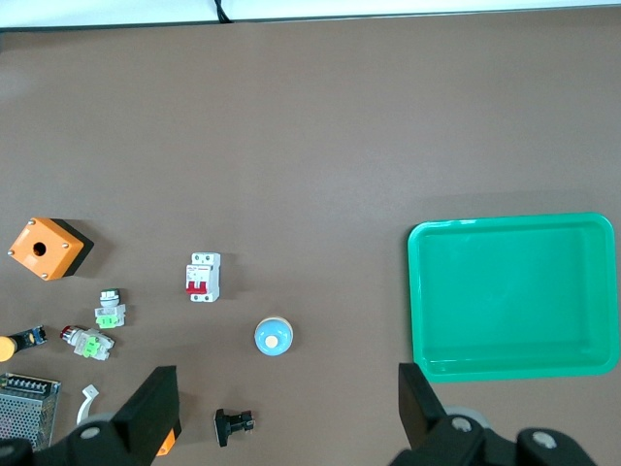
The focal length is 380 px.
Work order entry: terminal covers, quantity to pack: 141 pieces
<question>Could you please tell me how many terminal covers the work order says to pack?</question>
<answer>The work order says to pack 141 pieces.</answer>
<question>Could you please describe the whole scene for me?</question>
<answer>A plain grey-brown surface is seen from above, with a green tray on the right and several small electrical-looking parts scattered on the left and in the middle. Two dark gripper fingers reach in from the bottom edge.</answer>
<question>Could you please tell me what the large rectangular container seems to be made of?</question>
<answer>Smooth, glossy plastic</answer>
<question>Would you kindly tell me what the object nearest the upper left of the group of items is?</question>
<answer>It is an orange and black box-like part with a round dark hole in its face.</answer>
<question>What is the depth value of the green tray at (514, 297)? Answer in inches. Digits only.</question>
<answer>25</answer>
